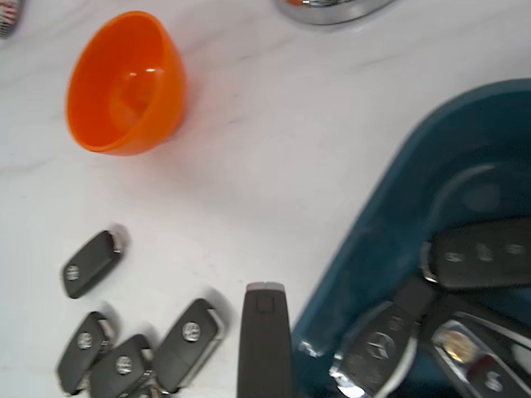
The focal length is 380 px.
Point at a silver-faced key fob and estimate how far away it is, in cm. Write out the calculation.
Location: (93, 339)
Edge pixels: (61, 388), (106, 319)
Size in pixels = √((106 − 61)² + (388 − 319)²) = 82 px
Real size ≈ 6.7 cm
Depth = focal length × real size / size in pixels = 380 × 6.7 / 82 = 31.0 cm
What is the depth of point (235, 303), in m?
0.275
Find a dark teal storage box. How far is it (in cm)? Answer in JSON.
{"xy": [530, 145], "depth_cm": 19.4}
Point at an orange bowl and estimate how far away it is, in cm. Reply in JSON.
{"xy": [126, 84], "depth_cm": 34.4}
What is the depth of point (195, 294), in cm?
29.4
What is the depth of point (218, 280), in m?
0.286
